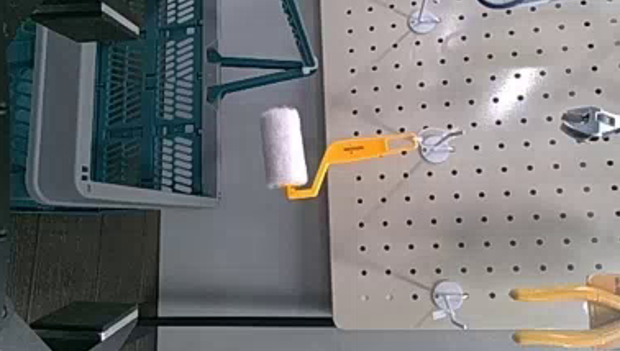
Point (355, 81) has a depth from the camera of 467 millimetres.
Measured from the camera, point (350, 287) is 428 millimetres away.
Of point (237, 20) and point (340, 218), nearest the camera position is point (340, 218).
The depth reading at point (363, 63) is 469 millimetres.
